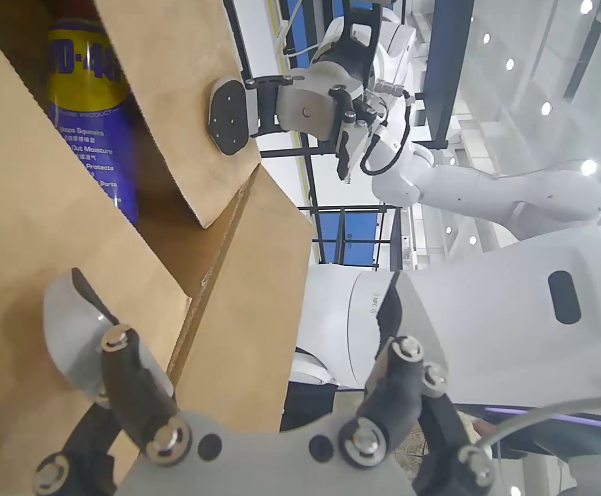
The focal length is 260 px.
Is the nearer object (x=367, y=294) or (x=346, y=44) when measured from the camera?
(x=346, y=44)

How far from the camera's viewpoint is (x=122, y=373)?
6.2cm

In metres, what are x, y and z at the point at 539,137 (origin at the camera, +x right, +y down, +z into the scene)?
(3.888, -1.798, 4.504)

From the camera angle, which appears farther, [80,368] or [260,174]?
[260,174]

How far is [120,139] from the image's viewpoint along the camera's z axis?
0.196 metres

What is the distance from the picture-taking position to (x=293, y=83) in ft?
0.762

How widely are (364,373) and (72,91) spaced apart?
0.500m

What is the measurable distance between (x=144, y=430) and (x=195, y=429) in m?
0.013

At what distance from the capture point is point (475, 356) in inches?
13.43

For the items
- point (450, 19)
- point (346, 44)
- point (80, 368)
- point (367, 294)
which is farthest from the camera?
point (450, 19)

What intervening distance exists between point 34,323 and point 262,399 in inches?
6.88

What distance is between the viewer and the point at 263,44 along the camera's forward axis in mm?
2215

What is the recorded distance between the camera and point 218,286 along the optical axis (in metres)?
0.201

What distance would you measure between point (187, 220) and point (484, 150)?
19.574 feet

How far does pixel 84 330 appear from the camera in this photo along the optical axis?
2.66 inches

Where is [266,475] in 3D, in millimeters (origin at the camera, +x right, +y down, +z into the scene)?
(-7, 47, 49)

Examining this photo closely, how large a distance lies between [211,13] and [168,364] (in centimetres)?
26.0

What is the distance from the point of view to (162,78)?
165 millimetres

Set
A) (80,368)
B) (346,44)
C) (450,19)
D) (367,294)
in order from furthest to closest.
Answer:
(450,19) → (367,294) → (346,44) → (80,368)

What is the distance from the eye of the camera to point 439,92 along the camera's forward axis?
0.760 metres

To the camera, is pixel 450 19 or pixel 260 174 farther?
pixel 450 19

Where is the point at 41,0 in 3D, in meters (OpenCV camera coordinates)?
(-0.209, -0.207, 0.174)
